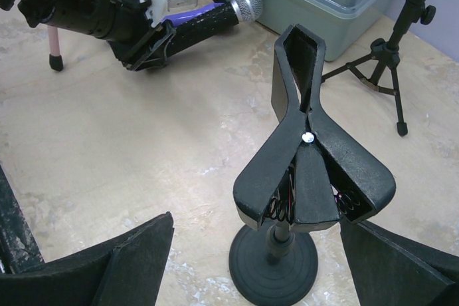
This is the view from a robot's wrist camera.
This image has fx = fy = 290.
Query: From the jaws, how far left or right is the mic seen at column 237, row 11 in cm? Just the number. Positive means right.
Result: -3.1
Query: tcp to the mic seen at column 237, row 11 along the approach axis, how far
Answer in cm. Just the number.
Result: 41.8
